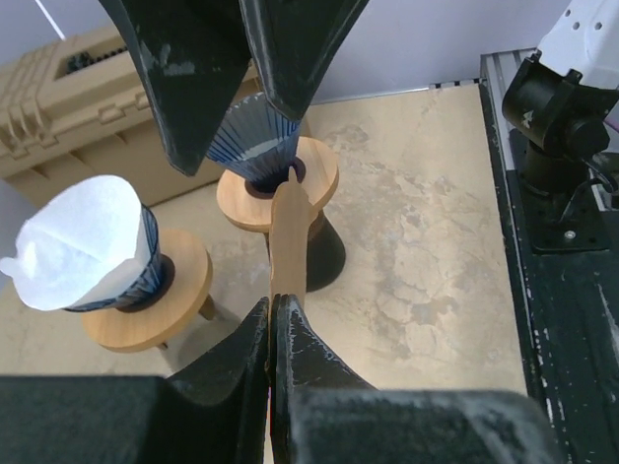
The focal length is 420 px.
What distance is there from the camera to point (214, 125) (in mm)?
212

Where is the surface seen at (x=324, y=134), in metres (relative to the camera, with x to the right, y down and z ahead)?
(0.024, -0.155, 0.675)

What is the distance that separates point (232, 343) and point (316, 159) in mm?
324

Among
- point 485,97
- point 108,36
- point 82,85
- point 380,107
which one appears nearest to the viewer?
point 82,85

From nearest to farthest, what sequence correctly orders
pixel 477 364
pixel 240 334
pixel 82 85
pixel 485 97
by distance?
pixel 240 334 < pixel 477 364 < pixel 82 85 < pixel 485 97

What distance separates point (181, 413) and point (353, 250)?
475 millimetres

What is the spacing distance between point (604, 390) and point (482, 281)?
0.139 meters

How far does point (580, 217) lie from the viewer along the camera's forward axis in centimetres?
44.5

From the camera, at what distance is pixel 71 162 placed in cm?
55.0

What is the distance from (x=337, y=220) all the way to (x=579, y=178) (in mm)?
270

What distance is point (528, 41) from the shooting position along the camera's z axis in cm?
66.4

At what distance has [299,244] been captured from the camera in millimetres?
168

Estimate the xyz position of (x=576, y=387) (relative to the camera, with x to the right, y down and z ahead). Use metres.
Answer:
(0.223, 0.130, 0.353)

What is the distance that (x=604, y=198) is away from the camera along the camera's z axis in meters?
0.462

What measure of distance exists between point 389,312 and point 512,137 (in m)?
0.301

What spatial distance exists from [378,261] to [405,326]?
0.088 m

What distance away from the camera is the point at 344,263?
50.0 cm

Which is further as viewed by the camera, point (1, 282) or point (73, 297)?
point (1, 282)

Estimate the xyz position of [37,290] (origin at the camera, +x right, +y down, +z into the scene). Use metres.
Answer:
(-0.183, 0.039, 0.279)

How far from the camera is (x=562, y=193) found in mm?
460

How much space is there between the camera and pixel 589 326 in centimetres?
37.9

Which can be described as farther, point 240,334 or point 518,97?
point 518,97

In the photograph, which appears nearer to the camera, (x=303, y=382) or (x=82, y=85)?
(x=303, y=382)
